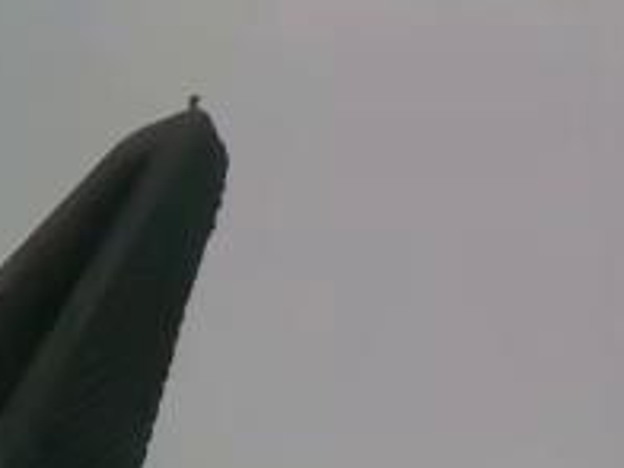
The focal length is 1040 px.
The surface at (472,55) lies at roughly 416 millimeters from the camera.
Measured in 3D, the distance from the surface at (434,154) to the surface at (42,358) is 299 millimeters.
Measured from the camera, the closer of the surface at (93,128) and the surface at (42,358) is the surface at (42,358).
The surface at (619,183) is farther from the camera than the surface at (23,339) by 264 millimeters.
The z-distance from the camera to the surface at (78,300) is 90 millimeters.
The surface at (434,154) has a depth from the camera of 375 millimeters.
